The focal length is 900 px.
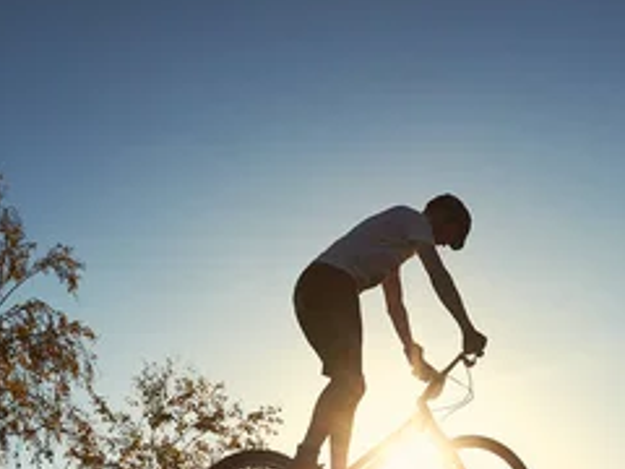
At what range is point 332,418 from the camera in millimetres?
6907

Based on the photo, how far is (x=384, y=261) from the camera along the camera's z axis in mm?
7143

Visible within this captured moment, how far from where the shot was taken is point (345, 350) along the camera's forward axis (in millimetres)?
6924

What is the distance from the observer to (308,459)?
6836 mm

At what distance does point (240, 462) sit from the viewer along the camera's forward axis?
7.17 m

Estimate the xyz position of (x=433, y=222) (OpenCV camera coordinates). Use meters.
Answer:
(1.02, -0.08, 7.54)

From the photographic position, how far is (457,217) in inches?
293

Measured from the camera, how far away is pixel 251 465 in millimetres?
7165

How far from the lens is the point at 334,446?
692 cm

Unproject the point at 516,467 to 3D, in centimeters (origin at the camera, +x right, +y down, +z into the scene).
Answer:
(187, 214, 802)

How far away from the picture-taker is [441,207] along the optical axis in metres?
7.47
